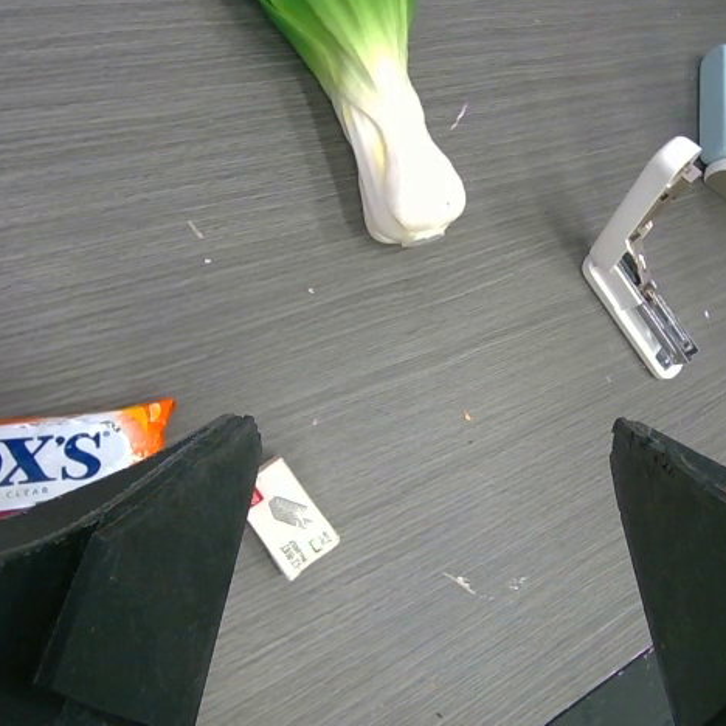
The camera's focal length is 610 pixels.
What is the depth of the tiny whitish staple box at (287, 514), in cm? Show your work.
True size ≈ 2.9 cm
Edge pixels: (259, 536), (309, 499)
Apparent size = √((309 - 259)² + (536 - 499)²) = 62 px
Distance from the camera = focal length × true size / apparent size = 610 × 2.9 / 62 = 28.5 cm
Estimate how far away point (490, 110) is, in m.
0.414
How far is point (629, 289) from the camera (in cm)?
40.8
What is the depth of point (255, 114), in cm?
34.4
